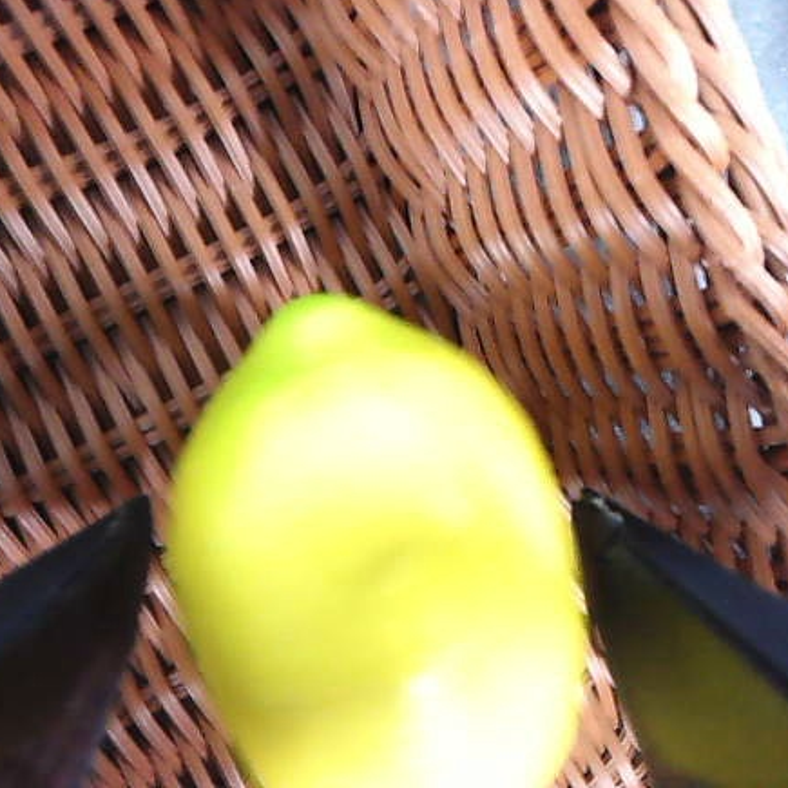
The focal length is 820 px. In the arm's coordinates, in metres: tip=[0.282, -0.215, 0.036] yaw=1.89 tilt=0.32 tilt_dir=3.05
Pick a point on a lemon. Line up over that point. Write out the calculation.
Lemon: at (377, 551)
Going straight down, the gripper lands at: (364, 521)
Gap right in the picture ~ -0.002 m
Gap up in the picture ~ 0.006 m (as if seen from straight overhead; perspective puts the point's pixel below the landing spot)
Picture right, in the arm's axes = (cos(yaw), sin(yaw)) = (cos(1.89), sin(1.89)) = (-0.314, 0.949)
Picture up, in the arm's axes = (-sin(yaw), cos(yaw)) = (-0.949, -0.314)
Move = gap right * picture right + gap up * picture up = -0.002 * (-0.314, 0.949) + 0.006 * (-0.949, -0.314) = (-0.005, -0.004) m
New position = tip + move = (0.282, -0.215) + (-0.005, -0.004) = (0.277, -0.219) m
Distance to move = sqrt((-0.005)**2 + (-0.004)**2) = 0.006 m
Lined up before moving (within 0.02 m)? 0.006 < 0.02, so yes
